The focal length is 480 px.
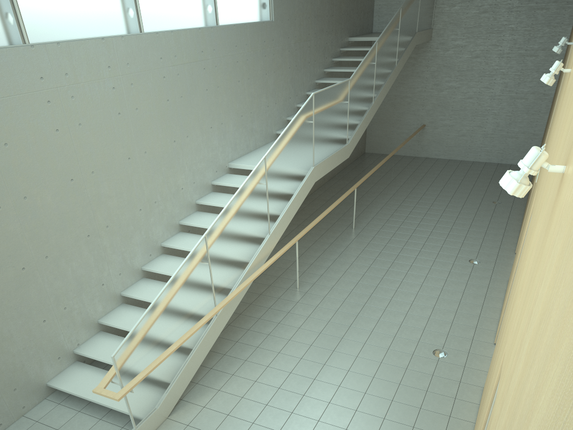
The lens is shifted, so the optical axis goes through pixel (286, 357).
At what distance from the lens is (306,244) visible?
357 inches

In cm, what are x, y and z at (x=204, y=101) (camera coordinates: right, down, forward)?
(-122, -379, 705)

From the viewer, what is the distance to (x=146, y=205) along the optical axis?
21.2ft

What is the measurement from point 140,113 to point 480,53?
9904 millimetres

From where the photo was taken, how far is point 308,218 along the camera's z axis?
33.3 ft

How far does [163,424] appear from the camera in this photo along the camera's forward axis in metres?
5.27

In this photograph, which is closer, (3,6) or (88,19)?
(3,6)

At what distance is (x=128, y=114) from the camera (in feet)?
19.1

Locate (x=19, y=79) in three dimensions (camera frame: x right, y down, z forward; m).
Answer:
(-2.55, -2.65, 4.53)

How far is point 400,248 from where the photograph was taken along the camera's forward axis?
8753mm

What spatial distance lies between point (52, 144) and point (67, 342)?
2.23m

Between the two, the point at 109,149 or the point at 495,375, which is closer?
the point at 495,375

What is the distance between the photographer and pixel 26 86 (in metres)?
4.60

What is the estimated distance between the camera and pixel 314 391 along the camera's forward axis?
5.64 m

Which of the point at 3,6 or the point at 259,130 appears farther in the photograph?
the point at 259,130

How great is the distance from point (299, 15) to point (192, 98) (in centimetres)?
381

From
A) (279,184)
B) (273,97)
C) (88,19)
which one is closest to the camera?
(88,19)

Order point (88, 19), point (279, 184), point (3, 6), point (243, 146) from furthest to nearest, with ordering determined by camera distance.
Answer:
point (243, 146), point (279, 184), point (88, 19), point (3, 6)

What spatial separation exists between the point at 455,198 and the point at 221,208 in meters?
5.75

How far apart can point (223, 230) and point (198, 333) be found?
1226 millimetres

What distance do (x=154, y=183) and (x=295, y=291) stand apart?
102 inches

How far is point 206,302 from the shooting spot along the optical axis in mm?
5566

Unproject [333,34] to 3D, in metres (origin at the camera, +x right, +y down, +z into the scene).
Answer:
(1.04, -7.10, 10.48)
